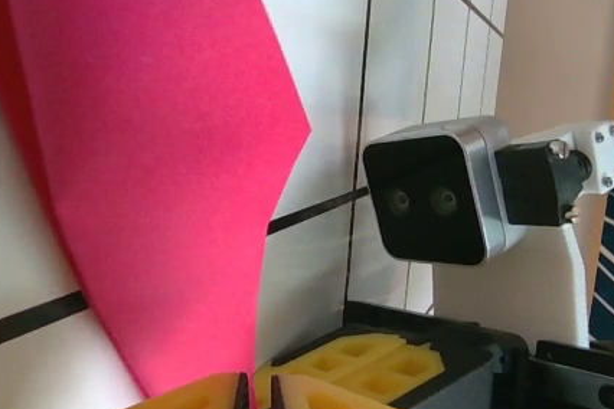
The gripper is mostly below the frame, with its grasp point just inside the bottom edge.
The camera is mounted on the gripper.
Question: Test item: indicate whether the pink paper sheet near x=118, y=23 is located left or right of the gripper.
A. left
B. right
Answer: A

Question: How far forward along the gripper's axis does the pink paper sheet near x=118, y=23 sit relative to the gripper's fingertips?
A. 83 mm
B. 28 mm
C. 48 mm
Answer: B

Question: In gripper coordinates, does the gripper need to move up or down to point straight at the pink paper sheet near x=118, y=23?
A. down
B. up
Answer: B

